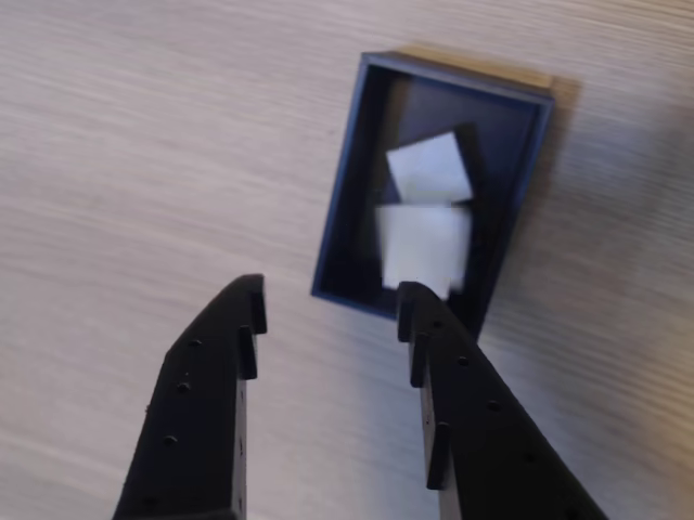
Depth reading at point <367, 197> in centimeters? Tell me briefly. -> 18.4 cm or so.
I want to know how far point <385, 176> is from point <367, 197>. [centimeters] Tell me briefly. -> About 1.1 cm apart.
How far away does point <504, 144> sit from the point where this was shot in centimeters? Tell me briefly. -> Approximately 16.7 cm.
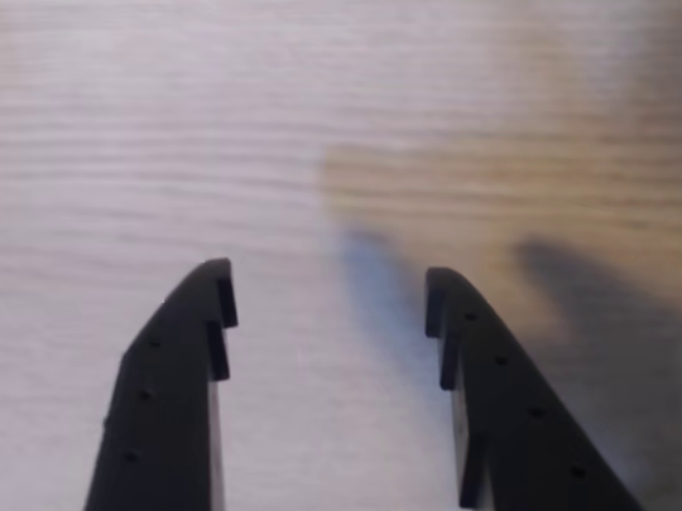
Depth reading at point <301, 153> in centimeters? Tell me briefly. -> 16.5 cm or so.
I want to know how far point <301, 153> is from point <222, 106>. [centimeters] Tell me briefly. -> About 2.8 cm apart.
How far away does point <222, 106> sit from the point where this was shot in centimeters? Tell me briefly. -> Approximately 16.5 cm.
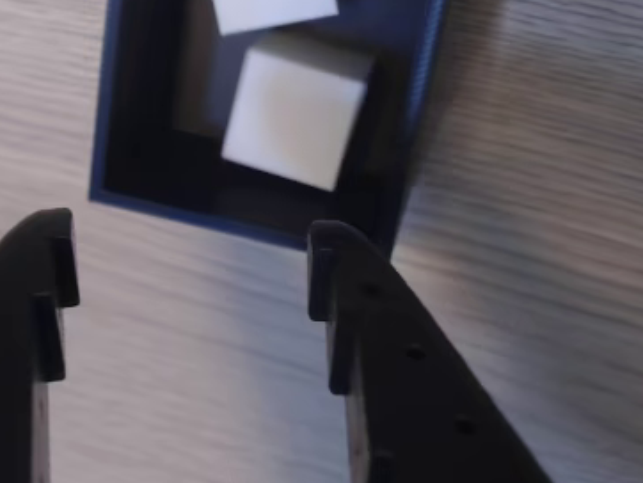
Depth reading at point <249, 260> in centimeters? Tell me briefly. -> 19.3 cm or so.
I want to know how far point <95, 224> is from point <249, 260>. [centimeters] Tell me briefly. -> About 3.9 cm apart.
How far away does point <206, 109> sit from the point where this was shot in centimeters? Tell me briefly. -> Approximately 18.3 cm.
